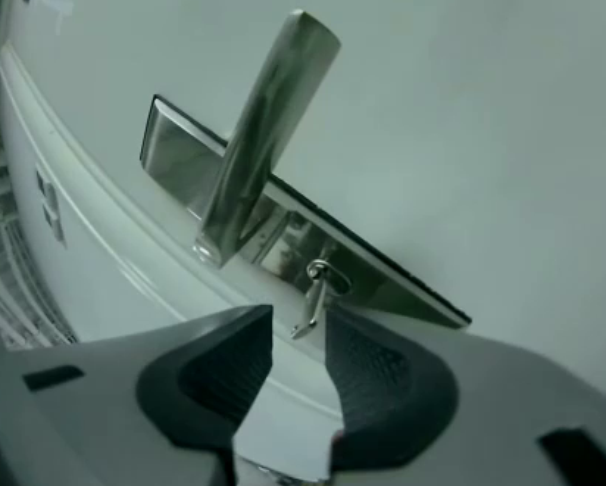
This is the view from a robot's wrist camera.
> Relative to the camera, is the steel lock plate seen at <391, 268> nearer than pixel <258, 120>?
No
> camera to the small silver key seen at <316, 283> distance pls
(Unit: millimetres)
Around 174 mm
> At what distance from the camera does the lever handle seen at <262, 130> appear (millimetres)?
Around 77 mm
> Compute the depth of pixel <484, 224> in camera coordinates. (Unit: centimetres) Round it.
Around 13 cm
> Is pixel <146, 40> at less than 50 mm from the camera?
No
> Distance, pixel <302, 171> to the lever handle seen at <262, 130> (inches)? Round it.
Around 3 in
